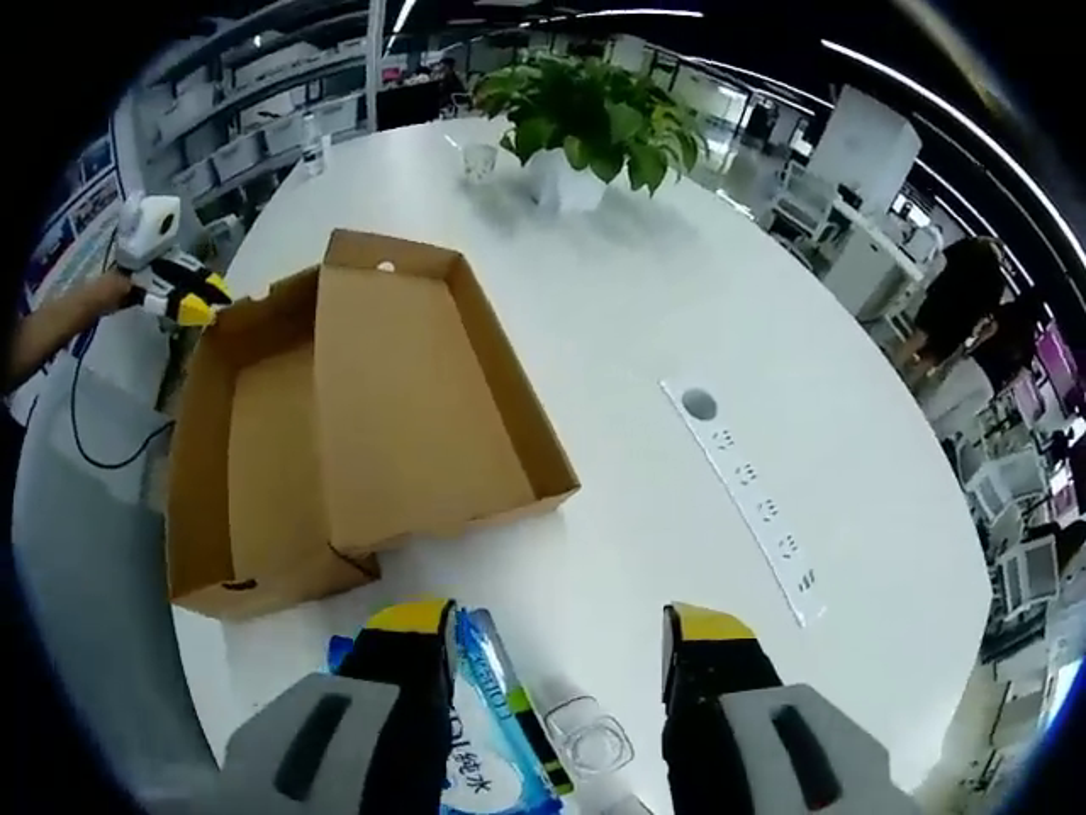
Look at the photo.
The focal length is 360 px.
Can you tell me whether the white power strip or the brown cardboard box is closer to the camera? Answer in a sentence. Between the white power strip and the brown cardboard box, the one more in the foreground is the brown cardboard box.
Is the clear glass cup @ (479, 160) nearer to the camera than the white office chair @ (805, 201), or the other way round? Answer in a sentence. Between the white office chair @ (805, 201) and the clear glass cup @ (479, 160), the one that comes first in depth is the clear glass cup.
